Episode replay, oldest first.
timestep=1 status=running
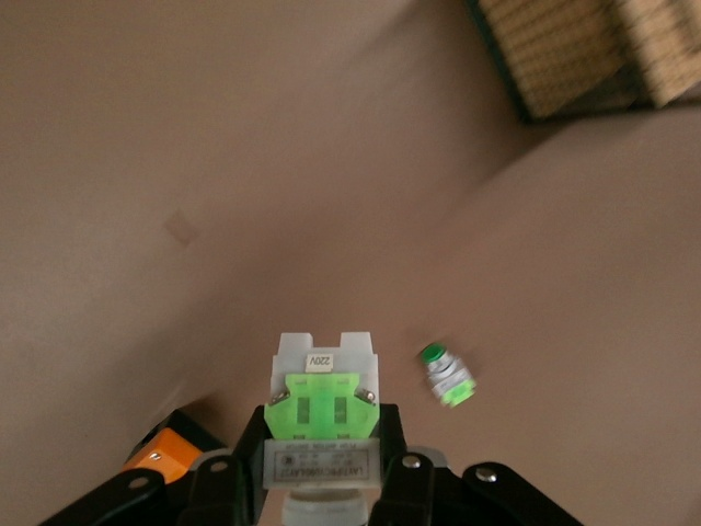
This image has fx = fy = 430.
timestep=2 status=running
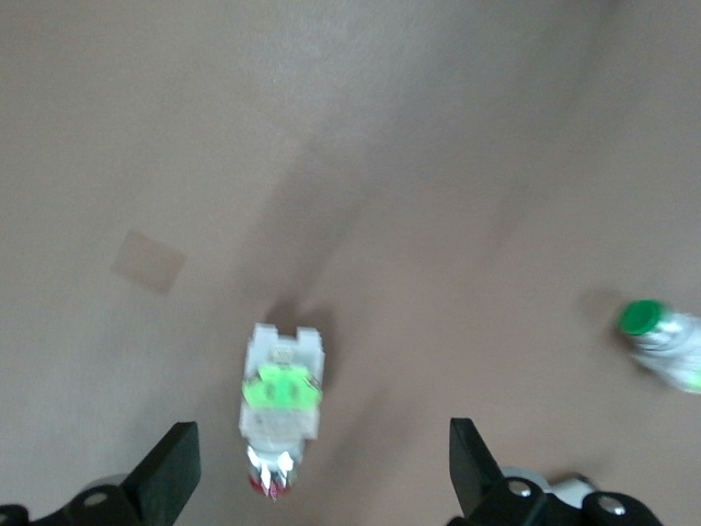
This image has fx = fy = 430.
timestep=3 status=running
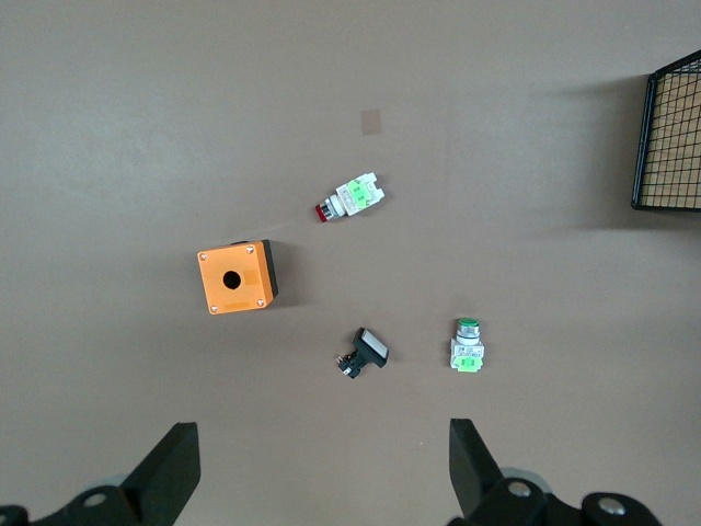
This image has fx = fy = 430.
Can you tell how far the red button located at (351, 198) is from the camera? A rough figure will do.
51 cm
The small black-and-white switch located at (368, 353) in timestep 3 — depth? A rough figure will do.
54 cm
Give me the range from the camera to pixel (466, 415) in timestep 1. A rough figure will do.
49 cm
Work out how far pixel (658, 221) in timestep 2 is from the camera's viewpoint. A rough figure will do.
26 cm
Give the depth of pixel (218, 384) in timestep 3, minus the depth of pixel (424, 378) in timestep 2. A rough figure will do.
35 cm
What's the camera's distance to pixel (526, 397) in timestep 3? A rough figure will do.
57 cm
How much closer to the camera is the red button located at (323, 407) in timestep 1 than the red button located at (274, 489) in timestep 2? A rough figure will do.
6 cm
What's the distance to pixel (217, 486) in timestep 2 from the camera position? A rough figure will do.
23 cm
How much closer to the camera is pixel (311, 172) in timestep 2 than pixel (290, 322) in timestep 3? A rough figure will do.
35 cm
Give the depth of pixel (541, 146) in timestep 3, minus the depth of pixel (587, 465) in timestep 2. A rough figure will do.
24 cm
